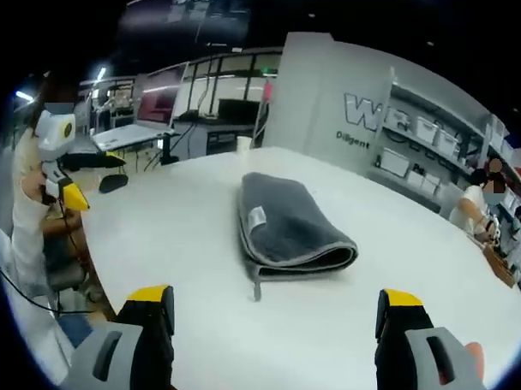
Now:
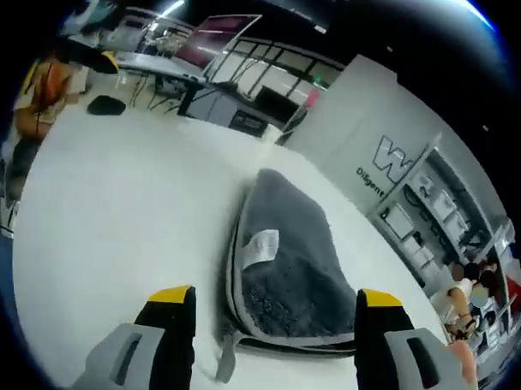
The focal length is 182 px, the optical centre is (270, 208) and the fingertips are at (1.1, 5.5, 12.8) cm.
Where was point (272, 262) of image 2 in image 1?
[265, 224]
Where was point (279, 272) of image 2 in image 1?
[272, 228]
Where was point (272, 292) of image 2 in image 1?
[271, 239]
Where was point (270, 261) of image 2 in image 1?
[263, 223]
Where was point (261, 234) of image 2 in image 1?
[252, 212]
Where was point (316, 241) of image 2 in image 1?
[299, 205]
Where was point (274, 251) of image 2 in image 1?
[263, 218]
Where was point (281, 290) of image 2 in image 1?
[277, 237]
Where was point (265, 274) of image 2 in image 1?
[262, 231]
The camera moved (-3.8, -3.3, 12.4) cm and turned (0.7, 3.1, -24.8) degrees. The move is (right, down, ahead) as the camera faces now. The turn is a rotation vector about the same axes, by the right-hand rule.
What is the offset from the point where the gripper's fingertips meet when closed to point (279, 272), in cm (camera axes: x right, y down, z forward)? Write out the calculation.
Match in image 1: (272, 228)
Lens distortion: too large to triangulate
Estimated depth ≈ 16.9 cm
Right of the camera ≈ 0.9 cm
Down from the camera ≈ 6.3 cm
Offset = (right, down, depth) - fingertips = (0.9, 6.3, 16.9) - (1.1, 5.5, 12.8) = (-0.2, 0.8, 4.1) cm
Would the fingertips close on that exact spot? no
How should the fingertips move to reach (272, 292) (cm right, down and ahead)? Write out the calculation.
Match in image 1: (271, 239)
Lens distortion: too large to triangulate
Estimated depth ≈ 15.1 cm
Right of the camera ≈ 0.2 cm
Down from the camera ≈ 7.5 cm
Offset = (right, down, depth) - fingertips = (0.2, 7.5, 15.1) - (1.1, 5.5, 12.8) = (-0.9, 2.0, 2.3) cm
Would the fingertips close on that exact spot? no
